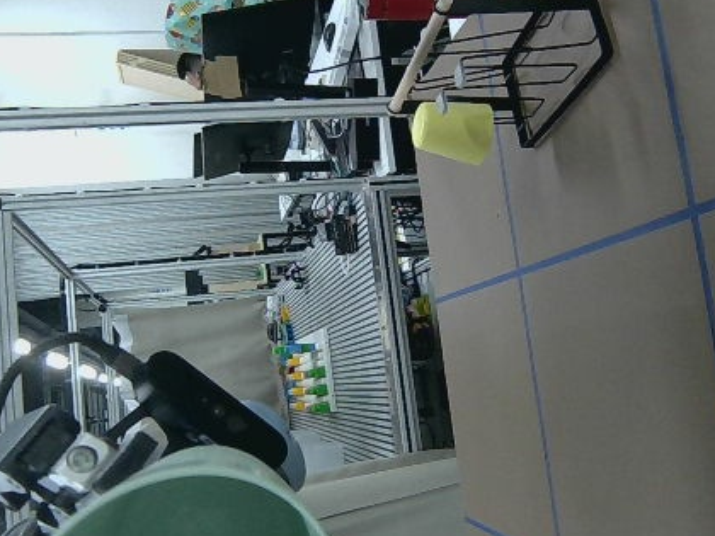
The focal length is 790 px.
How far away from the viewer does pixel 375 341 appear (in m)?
2.189

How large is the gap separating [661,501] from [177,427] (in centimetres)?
58.0

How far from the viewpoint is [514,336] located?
1.139 m

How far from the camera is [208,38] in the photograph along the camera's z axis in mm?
2211

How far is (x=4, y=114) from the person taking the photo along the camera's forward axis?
4.636 feet

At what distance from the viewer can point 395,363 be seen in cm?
207.3

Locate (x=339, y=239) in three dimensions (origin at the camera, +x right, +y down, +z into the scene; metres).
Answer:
(-0.053, -0.087, 2.367)

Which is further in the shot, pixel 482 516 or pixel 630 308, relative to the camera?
pixel 482 516

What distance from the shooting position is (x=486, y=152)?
37.16 inches

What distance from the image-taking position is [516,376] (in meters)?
1.147

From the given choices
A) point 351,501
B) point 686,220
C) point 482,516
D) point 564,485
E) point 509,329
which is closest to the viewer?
point 686,220

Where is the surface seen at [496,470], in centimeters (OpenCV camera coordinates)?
(22.3, 32.6, 126.4)

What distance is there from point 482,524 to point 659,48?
0.901 m

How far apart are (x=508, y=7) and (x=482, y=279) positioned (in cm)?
51.6

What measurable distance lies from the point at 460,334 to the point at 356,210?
956mm

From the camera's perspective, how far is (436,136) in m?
0.934

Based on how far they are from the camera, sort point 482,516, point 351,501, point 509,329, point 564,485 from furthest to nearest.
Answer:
1. point 351,501
2. point 482,516
3. point 509,329
4. point 564,485

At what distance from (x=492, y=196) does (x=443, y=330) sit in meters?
0.372

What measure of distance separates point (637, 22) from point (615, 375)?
378 millimetres

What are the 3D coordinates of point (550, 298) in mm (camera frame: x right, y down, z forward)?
(250, 40, 1009)

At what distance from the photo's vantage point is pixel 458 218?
1.324 metres

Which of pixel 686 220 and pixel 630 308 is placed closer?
pixel 686 220

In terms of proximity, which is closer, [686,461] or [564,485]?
[686,461]
